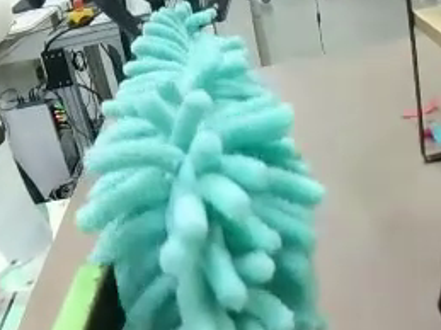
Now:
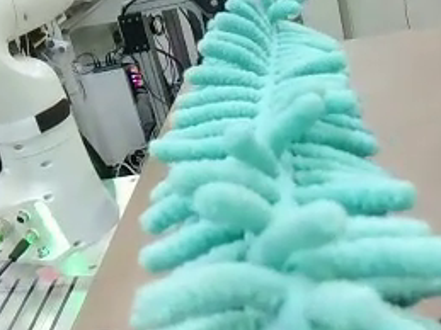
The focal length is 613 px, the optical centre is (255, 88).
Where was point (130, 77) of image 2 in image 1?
[53, 113]
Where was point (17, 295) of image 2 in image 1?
out of view
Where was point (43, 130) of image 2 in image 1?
out of view
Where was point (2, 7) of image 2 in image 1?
out of view
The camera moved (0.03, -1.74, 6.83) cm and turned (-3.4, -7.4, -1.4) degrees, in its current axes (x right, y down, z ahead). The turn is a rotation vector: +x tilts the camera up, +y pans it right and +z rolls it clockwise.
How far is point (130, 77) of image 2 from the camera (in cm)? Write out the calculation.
In image 1: (53, 113)
Lens distortion: too large to triangulate
Estimated depth: about 238.0 cm
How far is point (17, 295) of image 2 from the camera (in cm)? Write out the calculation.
In image 1: out of view, so can't triangulate
Estimated depth: about 71.6 cm
